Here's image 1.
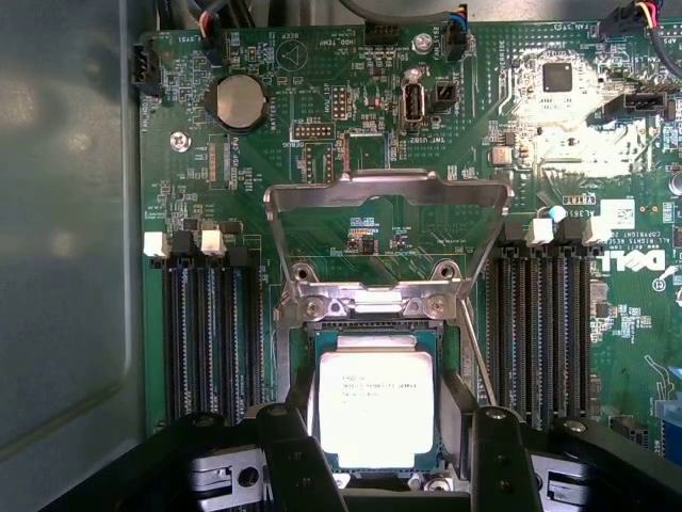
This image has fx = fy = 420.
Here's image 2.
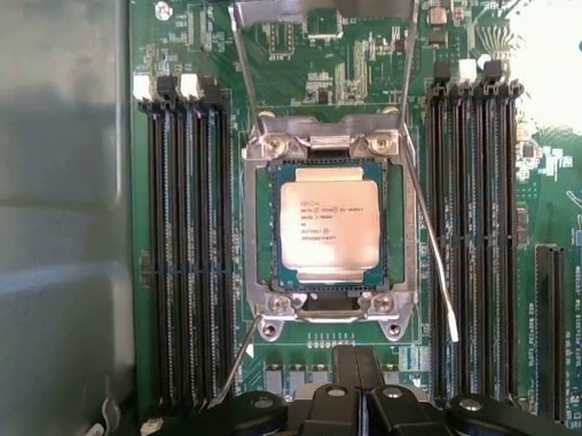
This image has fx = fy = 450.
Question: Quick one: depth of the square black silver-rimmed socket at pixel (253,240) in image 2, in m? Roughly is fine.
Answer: 0.20 meters

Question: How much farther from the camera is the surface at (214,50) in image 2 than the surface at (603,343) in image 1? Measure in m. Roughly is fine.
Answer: 0.05 meters

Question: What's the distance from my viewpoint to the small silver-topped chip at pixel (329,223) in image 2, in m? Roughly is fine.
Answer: 0.19 meters

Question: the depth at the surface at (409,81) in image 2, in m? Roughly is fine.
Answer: 0.20 meters

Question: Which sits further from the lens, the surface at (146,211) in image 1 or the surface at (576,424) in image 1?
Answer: the surface at (146,211) in image 1

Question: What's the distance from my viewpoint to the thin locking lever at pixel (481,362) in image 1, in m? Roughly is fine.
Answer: 0.16 meters

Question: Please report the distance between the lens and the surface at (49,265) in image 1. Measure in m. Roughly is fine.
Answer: 0.12 meters

